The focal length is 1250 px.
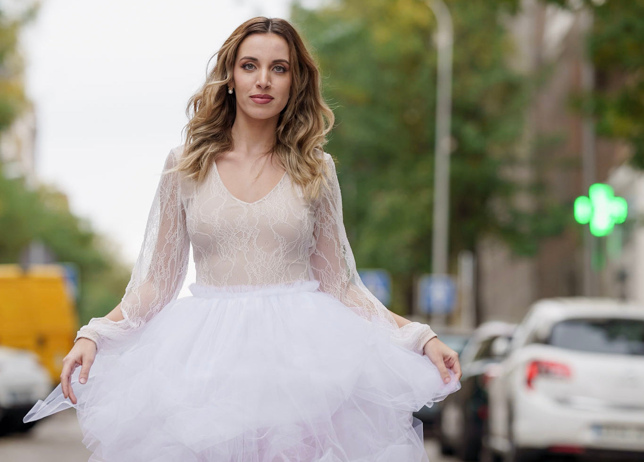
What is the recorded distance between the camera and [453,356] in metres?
3.83

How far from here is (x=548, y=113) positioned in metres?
46.0

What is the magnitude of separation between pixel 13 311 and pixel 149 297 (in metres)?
15.8

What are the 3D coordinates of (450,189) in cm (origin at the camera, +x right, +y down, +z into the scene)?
(362, -116, 3531)

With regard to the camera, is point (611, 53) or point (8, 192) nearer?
point (611, 53)

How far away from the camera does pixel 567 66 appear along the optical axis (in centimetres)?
4219

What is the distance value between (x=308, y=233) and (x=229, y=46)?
25.0 inches

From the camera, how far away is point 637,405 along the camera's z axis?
9.80m

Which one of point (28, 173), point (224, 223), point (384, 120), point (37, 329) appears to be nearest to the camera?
point (224, 223)

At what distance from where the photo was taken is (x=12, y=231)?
4225 centimetres

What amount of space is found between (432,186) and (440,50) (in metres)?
3.87

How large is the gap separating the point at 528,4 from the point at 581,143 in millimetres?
5705

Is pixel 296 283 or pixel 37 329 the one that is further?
pixel 37 329

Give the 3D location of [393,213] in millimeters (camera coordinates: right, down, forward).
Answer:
(1905, -458, 33250)

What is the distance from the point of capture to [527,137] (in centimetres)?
3522

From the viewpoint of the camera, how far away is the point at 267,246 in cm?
379

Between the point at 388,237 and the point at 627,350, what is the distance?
23.4 meters

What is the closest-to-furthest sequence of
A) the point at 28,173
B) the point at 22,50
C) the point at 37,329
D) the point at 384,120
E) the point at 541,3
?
1. the point at 541,3
2. the point at 37,329
3. the point at 22,50
4. the point at 384,120
5. the point at 28,173

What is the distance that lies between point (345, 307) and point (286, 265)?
227mm

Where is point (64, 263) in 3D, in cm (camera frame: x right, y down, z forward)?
(-1350, 170, 6569)

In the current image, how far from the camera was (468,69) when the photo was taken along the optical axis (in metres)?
35.5

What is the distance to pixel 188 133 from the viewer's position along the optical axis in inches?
157

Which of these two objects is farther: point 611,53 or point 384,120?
point 384,120
